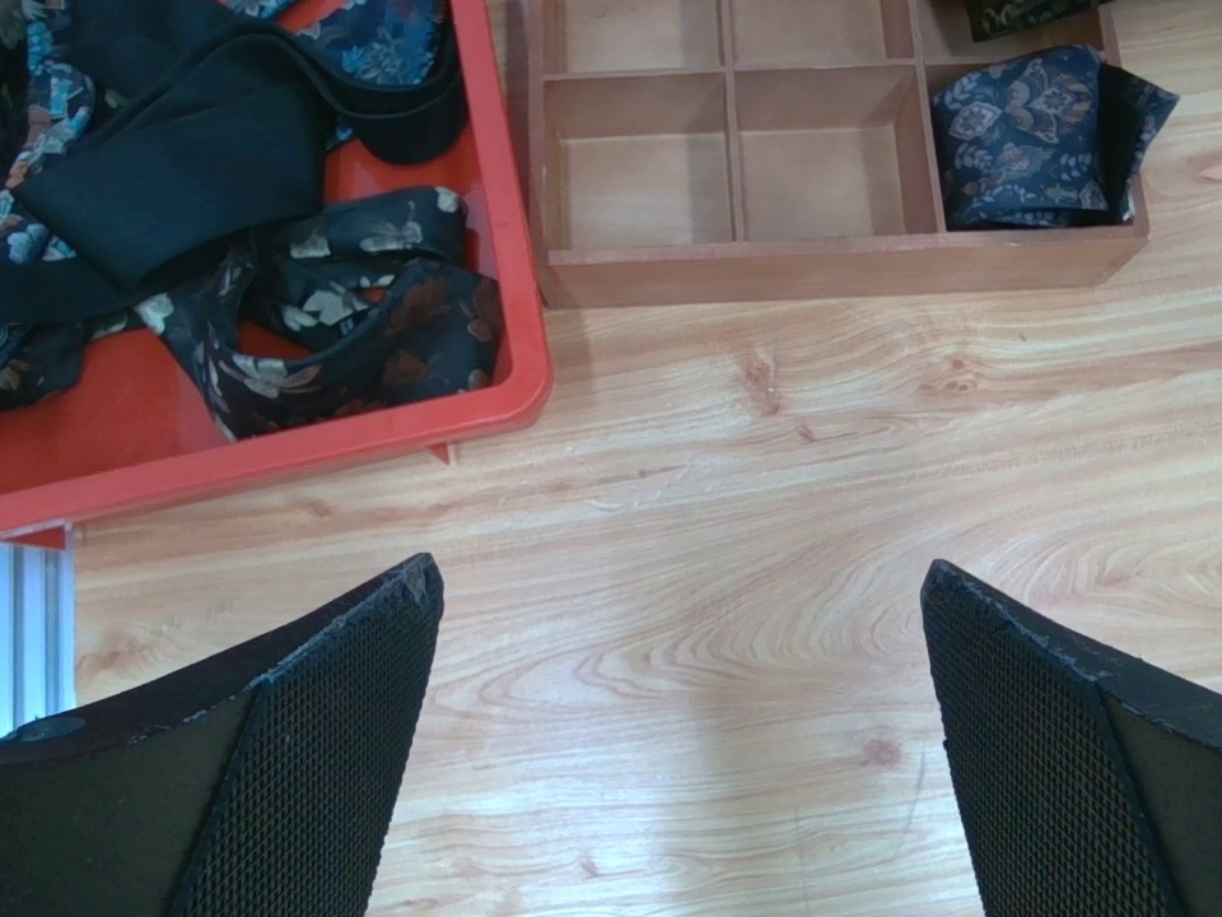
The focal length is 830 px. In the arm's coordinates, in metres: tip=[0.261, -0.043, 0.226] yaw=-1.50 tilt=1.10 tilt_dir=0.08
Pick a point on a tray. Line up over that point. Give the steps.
Tray: at (815, 269)
Going straight down, the gripper lands at: (694, 624)
Error right in the picture ≈ 0.052 m
Error up in the picture ≈ 0.151 m
Picture right, in the arm's axes = (cos(yaw), sin(yaw)) = (cos(-1.50), sin(-1.50)) = (0.071, -0.997)
Picture up, in the arm's axes = (-sin(yaw), cos(yaw)) = (0.997, 0.071)
Move = error right · picture right + error up · picture up = 0.052 · (0.071, -0.997) + 0.151 · (0.997, 0.071) = (0.154, -0.041) m
Target = tip + move = (0.261, -0.043) + (0.154, -0.041) = (0.415, -0.084) m
Distance to move = √(0.154² + (-0.041)²) = 0.159 m
Already lined up (within 0.02 m)? 0.159 ≥ 0.02, so no
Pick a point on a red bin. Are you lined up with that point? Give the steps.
Red bin: at (517, 288)
Going straight down, the gripper lands at: (694, 624)
Error right in the picture ≈ -0.068 m
Error up in the picture ≈ 0.122 m
Picture right, in the arm's axes = (cos(yaw), sin(yaw)) = (cos(-1.50), sin(-1.50)) = (0.071, -0.997)
Picture up, in the arm's axes = (-sin(yaw), cos(yaw)) = (0.997, 0.071)
Move = error right · picture right + error up · picture up = -0.068 · (0.071, -0.997) + 0.122 · (0.997, 0.071) = (0.117, 0.076) m
Target = tip + move = (0.261, -0.043) + (0.117, 0.076) = (0.378, 0.033) m
Distance to move = √(0.117² + 0.076²) = 0.140 m
Lined up (within 0.02 m)? 0.140 ≥ 0.02, so no
